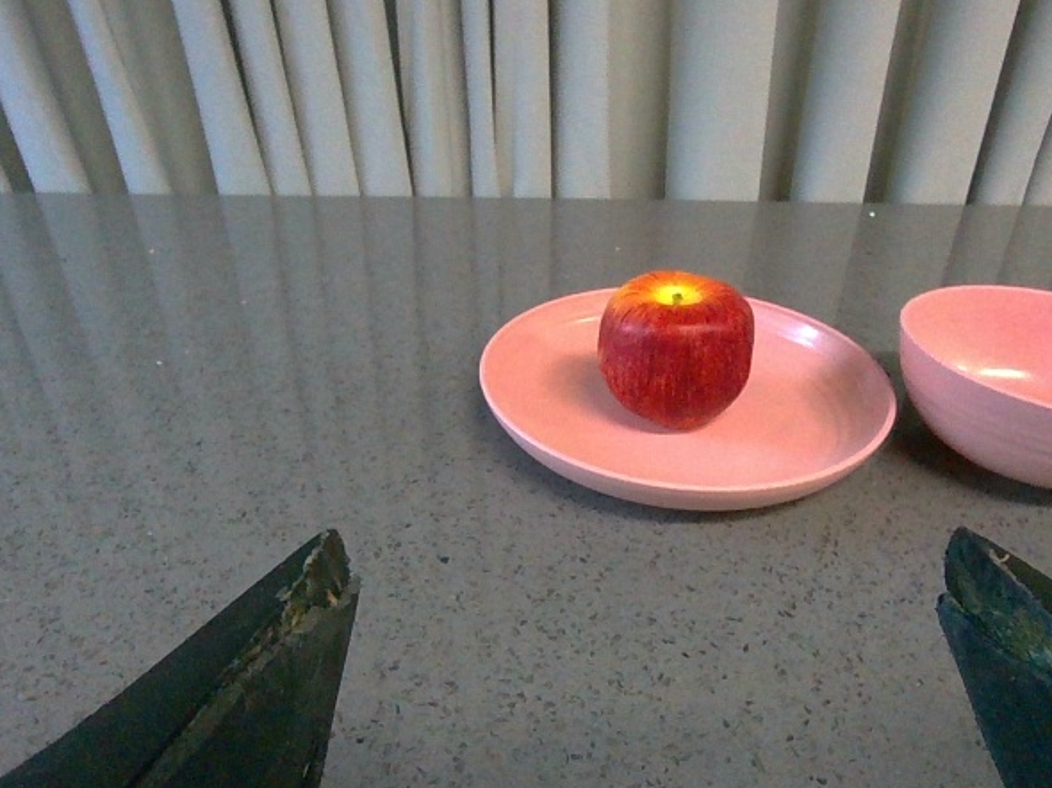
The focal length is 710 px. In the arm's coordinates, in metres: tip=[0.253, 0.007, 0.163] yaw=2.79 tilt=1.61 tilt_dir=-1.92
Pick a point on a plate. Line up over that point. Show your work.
Plate: pixel (813, 410)
Where the gripper would land: below the picture
Offset right in the picture: about 0.116 m
Offset up in the picture: about 0.225 m
Picture right, in the arm's axes = (cos(yaw), sin(yaw)) = (cos(2.79), sin(2.79)) = (-0.939, 0.344)
Picture up, in the arm's axes = (-sin(yaw), cos(yaw)) = (-0.344, -0.939)
Move = offset right * picture right + offset up * picture up = 0.116 * (-0.939, 0.344) + 0.225 * (-0.344, -0.939) = (-0.186, -0.171) m
Target = tip + move = (0.253, 0.007) + (-0.186, -0.171) = (0.067, -0.164) m
Distance to move = sqrt((-0.186)^2 + (-0.171)^2) = 0.253 m
Lined up to begin with (within 0.02 m)? 0.253 >= 0.02, so no
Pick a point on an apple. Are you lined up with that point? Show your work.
Apple: pixel (674, 330)
Where the gripper would land: below the picture
Offset right in the picture: about 0.038 m
Offset up in the picture: about 0.196 m
Picture right, in the arm's axes = (cos(yaw), sin(yaw)) = (cos(2.79), sin(2.79)) = (-0.939, 0.344)
Picture up, in the arm's axes = (-sin(yaw), cos(yaw)) = (-0.344, -0.939)
Move = offset right * picture right + offset up * picture up = 0.038 * (-0.939, 0.344) + 0.196 * (-0.344, -0.939) = (-0.103, -0.171) m
Target = tip + move = (0.253, 0.007) + (-0.103, -0.171) = (0.150, -0.164) m
Distance to move = sqrt((-0.103)^2 + (-0.171)^2) = 0.200 m
Lined up (within 0.02 m)? 0.200 >= 0.02, so no
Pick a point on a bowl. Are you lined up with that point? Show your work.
Bowl: pixel (1020, 375)
Where the gripper would land: below the picture
Offset right in the picture: about 0.231 m
Offset up in the picture: about 0.250 m
Picture right, in the arm's axes = (cos(yaw), sin(yaw)) = (cos(2.79), sin(2.79)) = (-0.939, 0.344)
Picture up, in the arm's axes = (-sin(yaw), cos(yaw)) = (-0.344, -0.939)
Move = offset right * picture right + offset up * picture up = 0.231 * (-0.939, 0.344) + 0.250 * (-0.344, -0.939) = (-0.303, -0.155) m
Target = tip + move = (0.253, 0.007) + (-0.303, -0.155) = (-0.050, -0.148) m
Distance to move = sqrt((-0.303)^2 + (-0.155)^2) = 0.340 m
Lined up (within 0.02 m)? 0.340 >= 0.02, so no
